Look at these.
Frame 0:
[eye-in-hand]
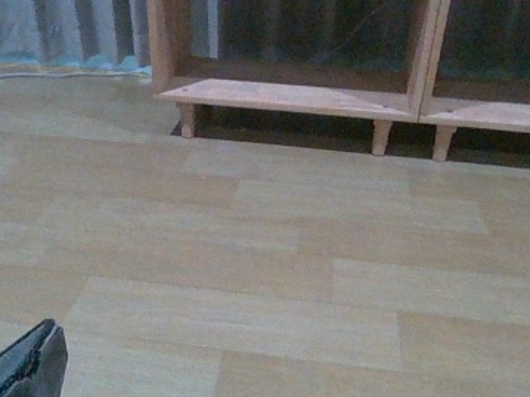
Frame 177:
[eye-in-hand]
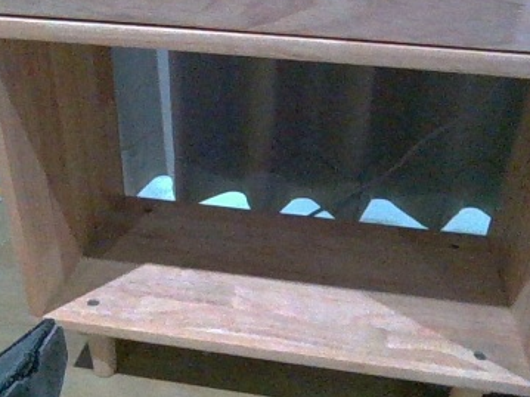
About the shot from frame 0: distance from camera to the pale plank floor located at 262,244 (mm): 1038
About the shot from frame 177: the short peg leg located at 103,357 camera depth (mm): 752
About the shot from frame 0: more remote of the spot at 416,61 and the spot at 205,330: spot at 416,61
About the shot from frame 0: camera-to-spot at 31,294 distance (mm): 897
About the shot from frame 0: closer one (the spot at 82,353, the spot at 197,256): spot at 82,353
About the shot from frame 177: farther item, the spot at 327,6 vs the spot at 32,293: spot at 32,293
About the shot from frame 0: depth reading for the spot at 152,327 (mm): 848
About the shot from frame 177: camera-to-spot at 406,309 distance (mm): 694
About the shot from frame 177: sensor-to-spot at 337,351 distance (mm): 633
